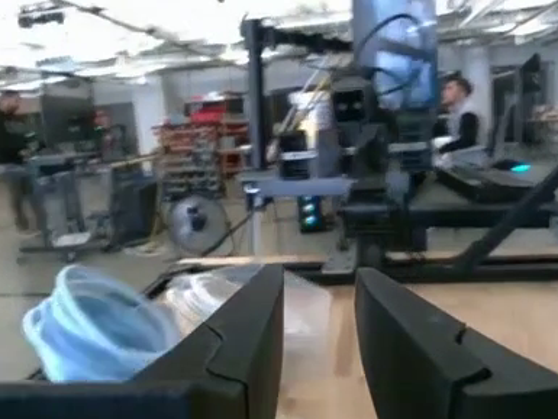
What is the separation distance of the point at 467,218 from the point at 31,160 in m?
4.620

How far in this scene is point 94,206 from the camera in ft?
15.934

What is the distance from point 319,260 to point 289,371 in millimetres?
323

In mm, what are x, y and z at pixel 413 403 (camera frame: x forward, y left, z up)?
(72, -21, -30)

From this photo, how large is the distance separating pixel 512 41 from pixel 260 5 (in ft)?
8.261

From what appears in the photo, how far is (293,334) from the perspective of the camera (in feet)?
1.594

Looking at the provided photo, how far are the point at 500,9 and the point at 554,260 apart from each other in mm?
4566

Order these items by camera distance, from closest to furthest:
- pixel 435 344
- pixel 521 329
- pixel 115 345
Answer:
pixel 435 344 → pixel 115 345 → pixel 521 329

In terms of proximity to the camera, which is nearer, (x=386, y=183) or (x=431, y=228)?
(x=386, y=183)

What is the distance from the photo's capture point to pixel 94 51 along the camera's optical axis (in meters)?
5.079

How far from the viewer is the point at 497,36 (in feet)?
14.845

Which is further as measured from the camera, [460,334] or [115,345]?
[115,345]

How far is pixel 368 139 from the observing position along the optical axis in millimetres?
576

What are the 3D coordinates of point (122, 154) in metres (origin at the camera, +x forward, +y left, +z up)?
(5.016, 1.681, 0.592)

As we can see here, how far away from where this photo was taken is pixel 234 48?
5225mm

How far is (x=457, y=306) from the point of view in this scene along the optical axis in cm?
58.6

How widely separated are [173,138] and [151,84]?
0.971 m

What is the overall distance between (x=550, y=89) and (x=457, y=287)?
15.202 ft

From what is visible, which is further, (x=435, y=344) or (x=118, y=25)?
(x=118, y=25)

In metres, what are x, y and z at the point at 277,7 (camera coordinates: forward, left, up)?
(4.859, 0.017, 2.100)

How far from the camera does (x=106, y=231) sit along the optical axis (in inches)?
184.81

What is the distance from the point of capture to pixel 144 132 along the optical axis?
5.107m

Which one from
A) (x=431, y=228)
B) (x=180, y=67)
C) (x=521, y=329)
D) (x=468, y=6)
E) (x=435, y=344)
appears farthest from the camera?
(x=180, y=67)
